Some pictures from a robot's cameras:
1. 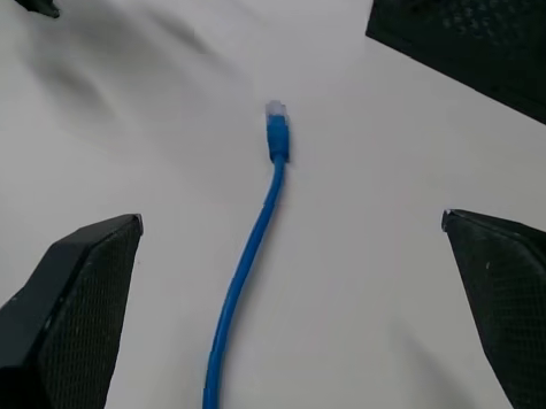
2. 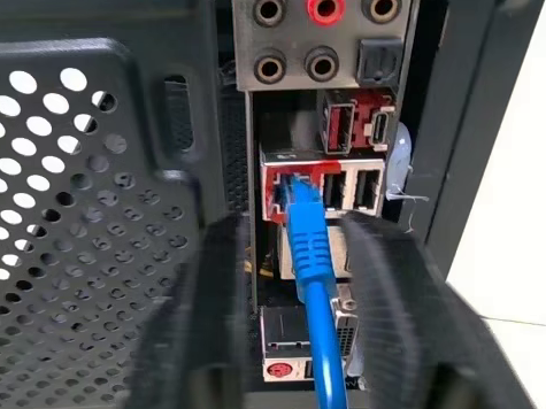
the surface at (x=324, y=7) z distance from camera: 9.7 cm
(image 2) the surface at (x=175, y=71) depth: 9.9 cm
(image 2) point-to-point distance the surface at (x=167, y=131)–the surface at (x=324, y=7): 4.6 cm
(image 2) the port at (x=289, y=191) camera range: 11.8 cm
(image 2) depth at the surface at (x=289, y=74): 10.5 cm
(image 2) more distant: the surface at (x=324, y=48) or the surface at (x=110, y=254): The surface at (x=110, y=254)
